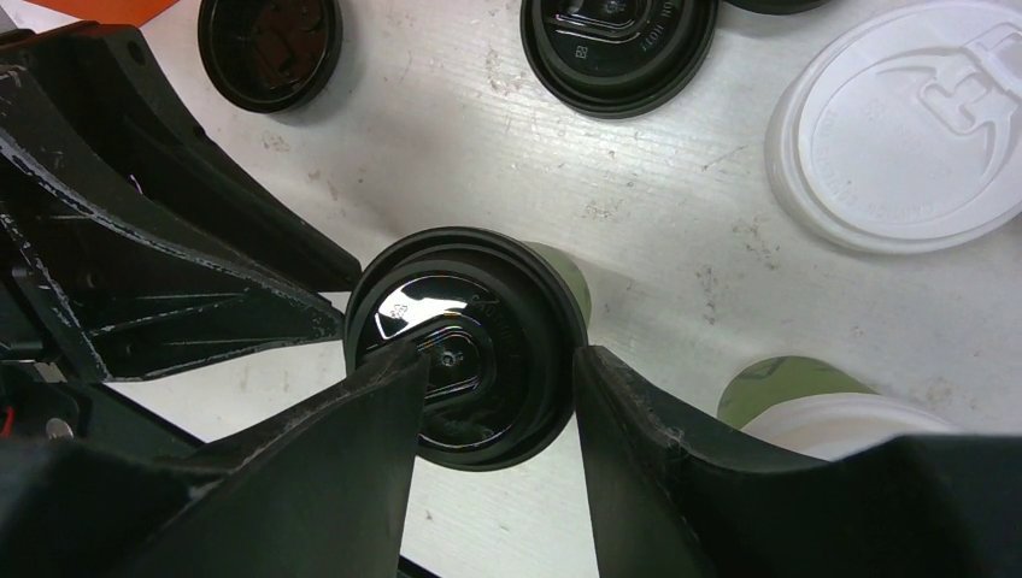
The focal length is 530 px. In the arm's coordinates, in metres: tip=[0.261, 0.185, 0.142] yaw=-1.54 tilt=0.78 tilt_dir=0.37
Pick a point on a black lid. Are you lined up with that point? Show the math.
Black lid: pixel (268, 39)
Spot straight below the gripper: (513, 339)
Error right in the image ≈ -0.187 m
Error up in the image ≈ 0.140 m
Image right, in the arm's axes = (cos(yaw), sin(yaw)) = (cos(-1.54), sin(-1.54)) = (0.031, -1.000)
Image up, in the arm's axes = (-sin(yaw), cos(yaw)) = (1.000, 0.031)
Move = error right × image right + error up × image up = -0.187 × (0.031, -1.000) + 0.140 × (1.000, 0.031) = (0.134, 0.191) m
Goal = tip + move = (0.261, 0.185) + (0.134, 0.191) = (0.395, 0.376) m
Length of the move = √(0.134² + 0.191²) = 0.233 m
Lined up (within 0.02 m)? 0.233 ≥ 0.02, so no
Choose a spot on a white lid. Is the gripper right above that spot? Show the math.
White lid: pixel (824, 426)
Spot straight below the gripper: (513, 339)
Error right in the image ≈ 0.090 m
Error up in the image ≈ -0.022 m
Image right, in the arm's axes = (cos(yaw), sin(yaw)) = (cos(-1.54), sin(-1.54)) = (0.031, -1.000)
Image up, in the arm's axes = (-sin(yaw), cos(yaw)) = (1.000, 0.031)
Move = error right × image right + error up × image up = 0.090 × (0.031, -1.000) + (-0.022) × (1.000, 0.031) = (-0.019, -0.091) m
Goal = tip + move = (0.261, 0.185) + (-0.019, -0.091) = (0.242, 0.094) m
Length of the move = √((-0.019)² + (-0.091)²) = 0.093 m
Lined up (within 0.02 m)? 0.093 ≥ 0.02, so no
